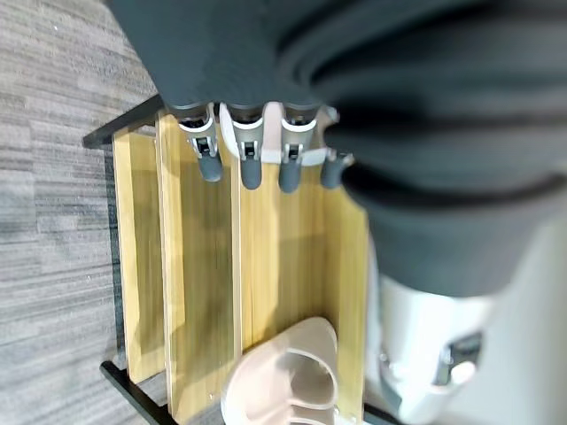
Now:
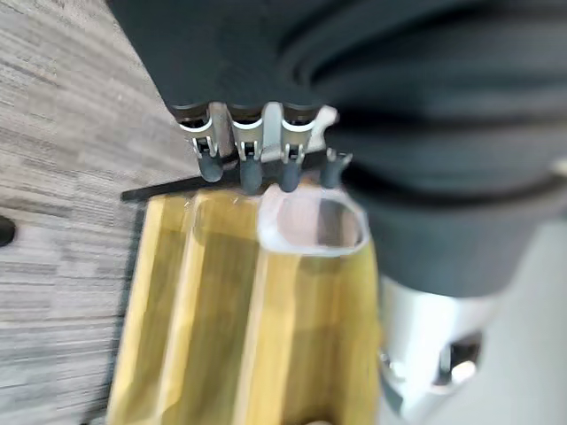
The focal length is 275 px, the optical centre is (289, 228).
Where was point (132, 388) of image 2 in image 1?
[142, 324]
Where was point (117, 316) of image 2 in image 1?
[111, 264]
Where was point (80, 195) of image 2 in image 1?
[38, 145]
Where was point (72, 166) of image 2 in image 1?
[21, 114]
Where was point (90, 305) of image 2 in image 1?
[82, 256]
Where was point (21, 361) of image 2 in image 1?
[27, 315]
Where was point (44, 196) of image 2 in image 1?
[1, 149]
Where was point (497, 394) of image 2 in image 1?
hidden
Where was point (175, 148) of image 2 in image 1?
[132, 81]
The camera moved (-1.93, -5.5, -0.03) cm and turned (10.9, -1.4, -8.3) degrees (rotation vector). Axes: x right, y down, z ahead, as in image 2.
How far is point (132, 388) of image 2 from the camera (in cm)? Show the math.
Same point in image 1: (142, 324)
Lens distortion: small
With the camera's turn undone = (142, 324) rotated by (-10.9, 1.4, 8.3) degrees = (122, 361)
Shift in y = 361 − 388 = -27 px
Pixels from centre = 361 − 228 = 133 px
Depth = (focal length × move down − pixels from centre × move ahead) / shift = (275 × (-5.5) − 133 × (-0.03)) / (-27) = (-1512.5 − (-3.99)) / (-27) = -1508.51 / (-27) = 55.9 cm
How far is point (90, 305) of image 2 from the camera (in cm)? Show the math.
Same point in image 1: (82, 256)
Lens distortion: small
With the camera's turn undone = (82, 256) rotated by (-10.9, 1.4, 8.3) degrees = (81, 279)
Shift in y = 279 − 305 = -26 px
Pixels from centre = 279 − 228 = 51 px
Depth = (focal length × move down − pixels from centre × move ahead) / shift = (275 × (-5.5) − 51 × (-0.03)) / (-26) = (-1512.5 − (-1.53)) / (-26) = -1510.97 / (-26) = 58.1 cm
